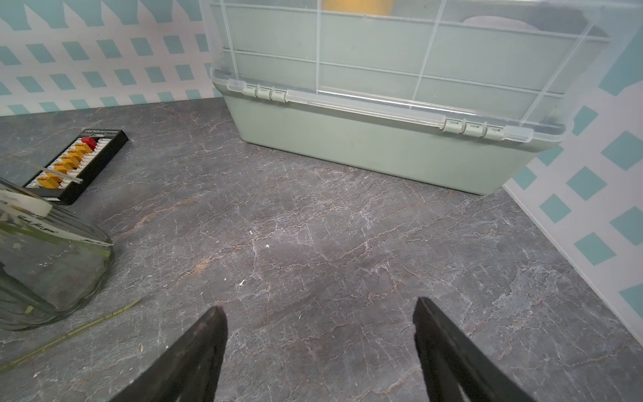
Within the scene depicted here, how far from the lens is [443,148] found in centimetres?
27.6

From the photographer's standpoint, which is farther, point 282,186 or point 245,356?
point 282,186

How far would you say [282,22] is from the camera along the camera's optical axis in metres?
0.246

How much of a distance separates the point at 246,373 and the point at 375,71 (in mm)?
309

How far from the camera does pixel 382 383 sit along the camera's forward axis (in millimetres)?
197

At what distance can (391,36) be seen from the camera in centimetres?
22.6

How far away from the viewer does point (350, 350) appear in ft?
0.695

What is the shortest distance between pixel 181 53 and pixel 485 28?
1.749 ft

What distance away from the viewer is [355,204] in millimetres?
319

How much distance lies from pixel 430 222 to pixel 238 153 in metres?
0.316

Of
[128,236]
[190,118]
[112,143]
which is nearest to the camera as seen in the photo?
[128,236]

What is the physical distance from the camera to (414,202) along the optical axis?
12.60 inches

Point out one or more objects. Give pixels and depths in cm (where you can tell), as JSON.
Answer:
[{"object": "clear glass vase", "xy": [45, 265]}, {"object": "black connector strip", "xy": [75, 163], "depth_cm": 34.5}]

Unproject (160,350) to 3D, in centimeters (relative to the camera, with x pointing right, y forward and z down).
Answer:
(-14.8, 21.2, 13.8)

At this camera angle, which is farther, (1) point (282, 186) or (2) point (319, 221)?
(1) point (282, 186)

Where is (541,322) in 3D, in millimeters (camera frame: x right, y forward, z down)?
(227, 226, 120)

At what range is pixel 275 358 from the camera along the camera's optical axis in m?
0.209

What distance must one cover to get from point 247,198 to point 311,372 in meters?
0.213
